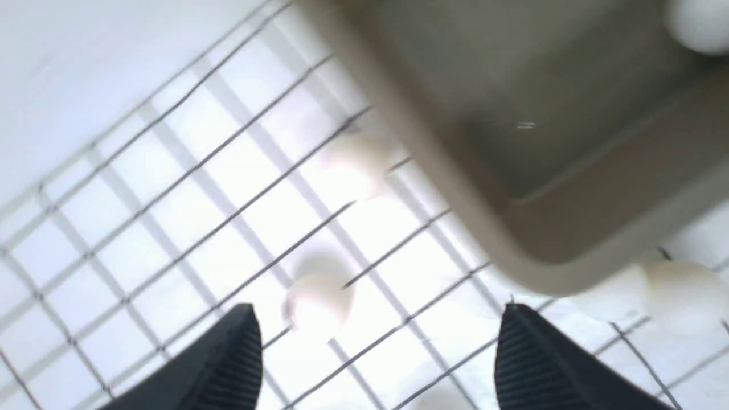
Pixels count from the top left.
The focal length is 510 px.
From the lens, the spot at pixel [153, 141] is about 0.331 meters away.
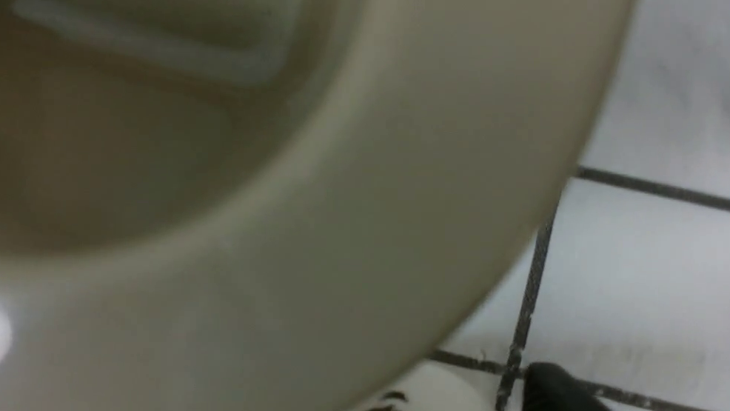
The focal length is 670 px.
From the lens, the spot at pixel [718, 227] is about 0.123 meters away.
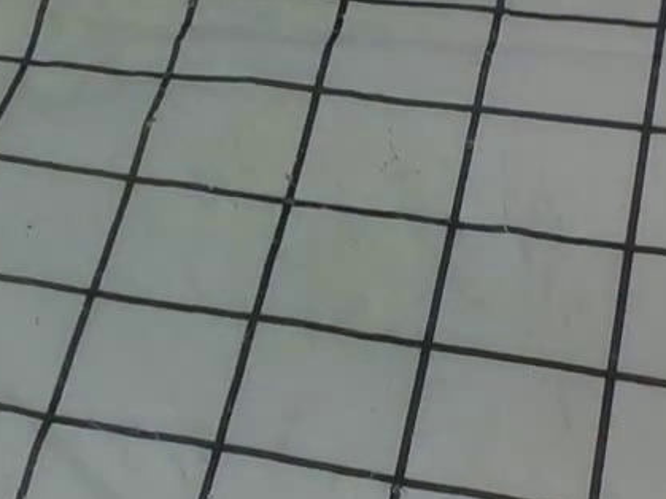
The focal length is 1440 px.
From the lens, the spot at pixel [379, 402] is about 0.380 meters away.
